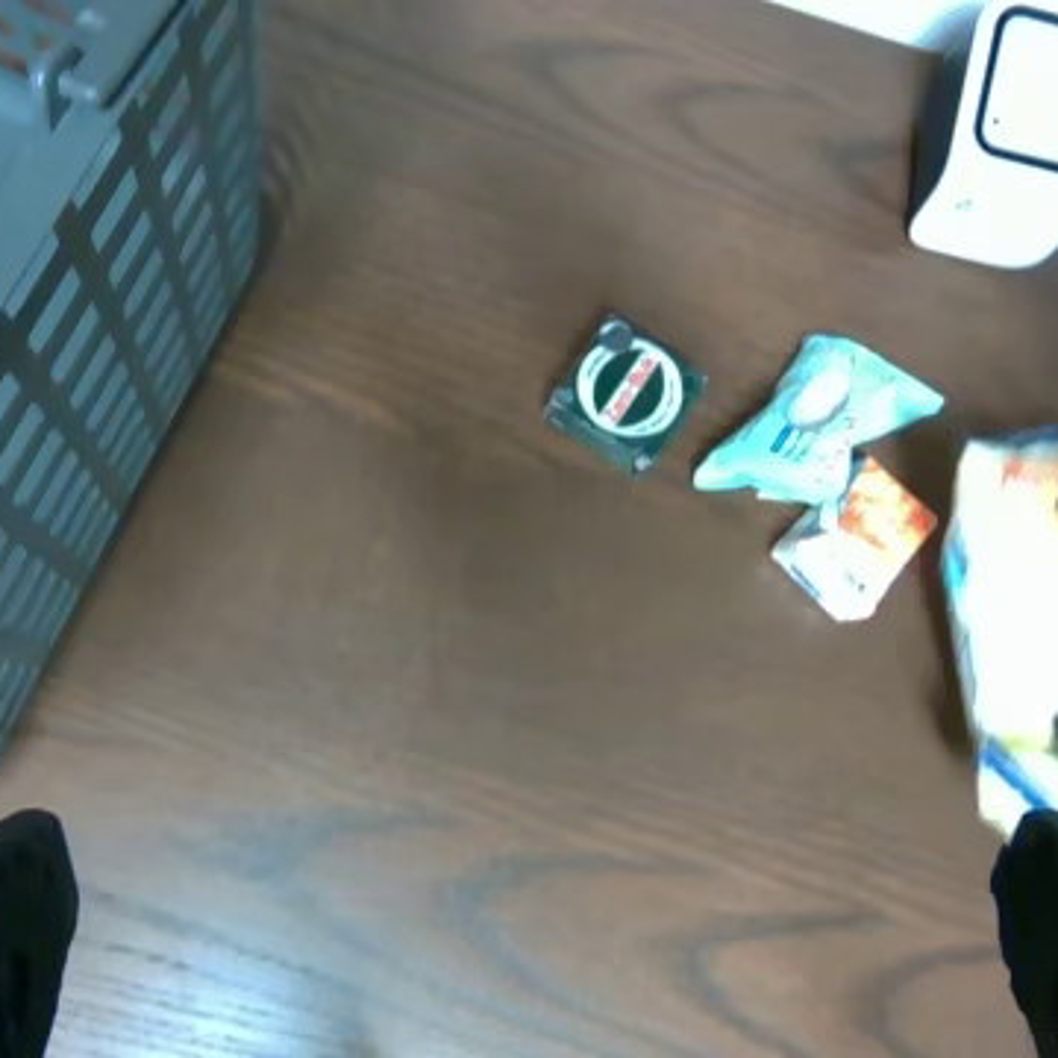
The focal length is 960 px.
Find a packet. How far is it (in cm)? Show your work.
Position in the image: (850, 398)
Edges: (767, 497), (885, 359)
Apparent size = sqrt((885 - 767)^2 + (497 - 359)^2) = 182 px
Actual size: about 9.9 cm
Distance = focal length * actual size / apparent size = 960 * 9.9 / 182 = 52.2 cm
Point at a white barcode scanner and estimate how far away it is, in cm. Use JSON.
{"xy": [1021, 104], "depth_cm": 51.3}
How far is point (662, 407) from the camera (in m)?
0.494
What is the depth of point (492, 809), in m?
0.457
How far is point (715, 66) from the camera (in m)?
0.585
